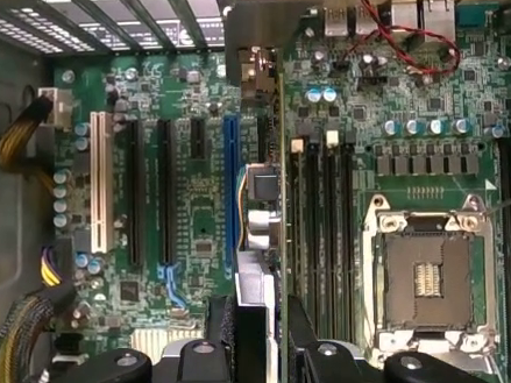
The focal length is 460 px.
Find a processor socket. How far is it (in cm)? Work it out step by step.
Location: (425, 279)
Opposite edges: (362, 284), (495, 283)
Size in pixels = sqrt((495 - 362)^2 + (284 - 283)^2) = 133 px
True size: about 7.8 cm
Depth = focal length * true size / size in pixels = 460 * 7.8 / 133 = 27.0 cm
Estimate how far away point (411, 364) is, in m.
0.09
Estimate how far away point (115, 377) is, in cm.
8.5
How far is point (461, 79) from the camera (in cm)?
27.6
